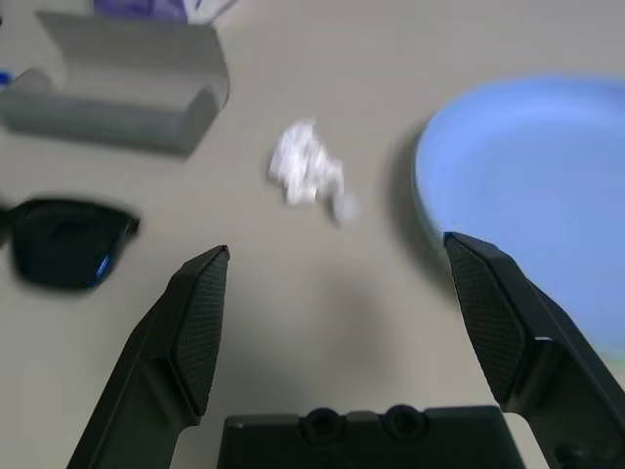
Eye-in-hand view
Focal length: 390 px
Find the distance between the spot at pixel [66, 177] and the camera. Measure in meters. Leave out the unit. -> 0.258
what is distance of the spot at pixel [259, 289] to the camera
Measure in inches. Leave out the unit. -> 8.1
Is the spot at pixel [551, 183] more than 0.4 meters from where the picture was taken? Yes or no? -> No.
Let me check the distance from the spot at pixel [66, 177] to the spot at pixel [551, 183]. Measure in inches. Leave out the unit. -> 12.3
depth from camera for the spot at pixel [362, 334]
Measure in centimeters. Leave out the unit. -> 18.9
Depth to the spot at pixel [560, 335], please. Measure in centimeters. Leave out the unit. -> 7.6
